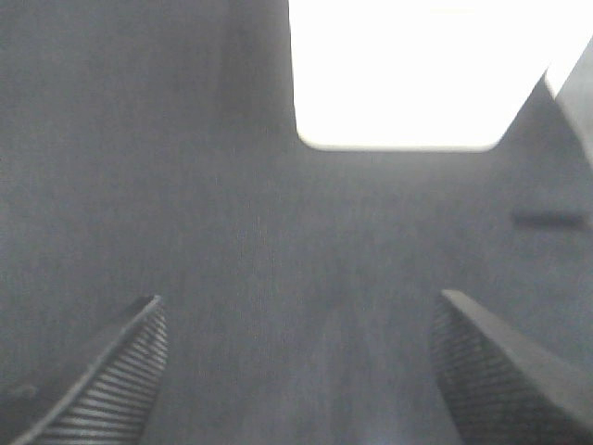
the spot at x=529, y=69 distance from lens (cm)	37.0
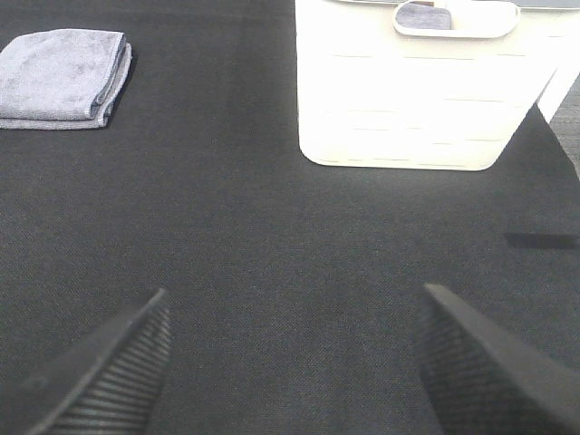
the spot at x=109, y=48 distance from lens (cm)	58.8
